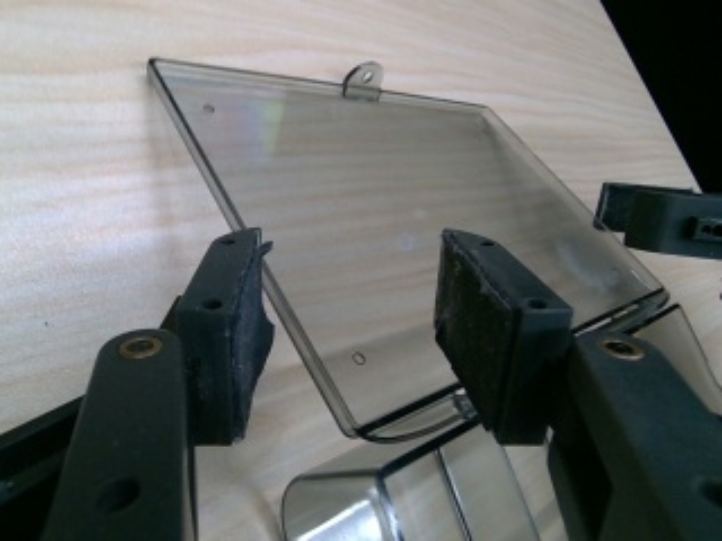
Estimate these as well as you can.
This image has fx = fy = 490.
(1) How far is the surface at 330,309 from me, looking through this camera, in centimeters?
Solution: 15.6 centimetres
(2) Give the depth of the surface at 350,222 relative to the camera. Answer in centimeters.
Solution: 17.7 centimetres
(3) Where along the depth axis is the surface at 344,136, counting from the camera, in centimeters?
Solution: 19.1 centimetres
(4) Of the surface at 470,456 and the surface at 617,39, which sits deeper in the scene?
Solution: the surface at 617,39
